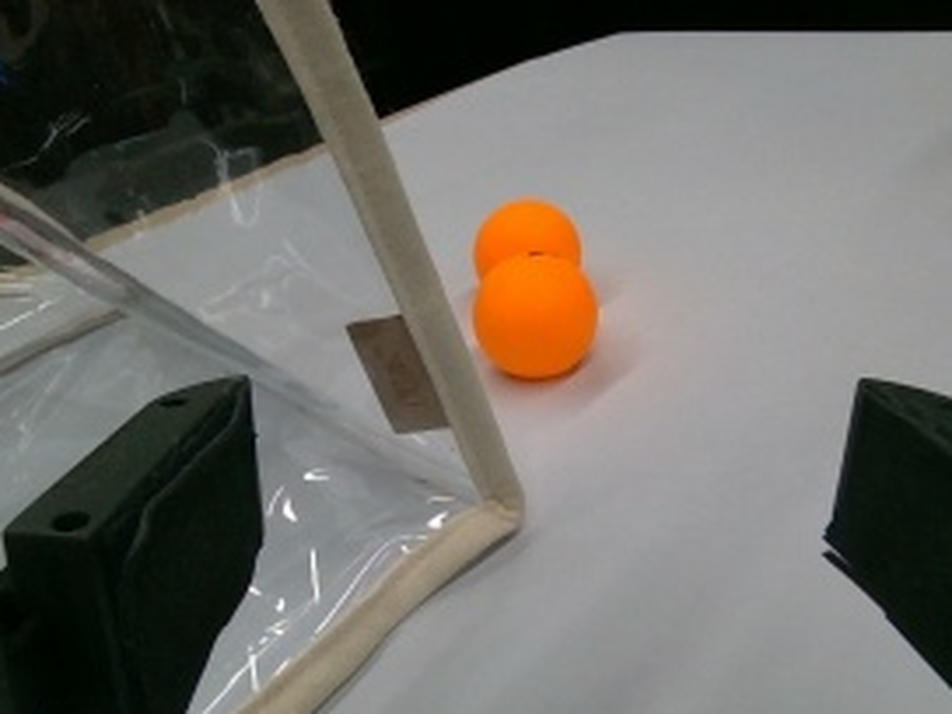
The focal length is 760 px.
> For my lab report, what is the width of the orange ball at 537,309?
The orange ball at 537,309: about 3.9 centimeters.
> So how far away from us is the orange ball at 537,309 in this picture?
It's 23.3 centimeters away.
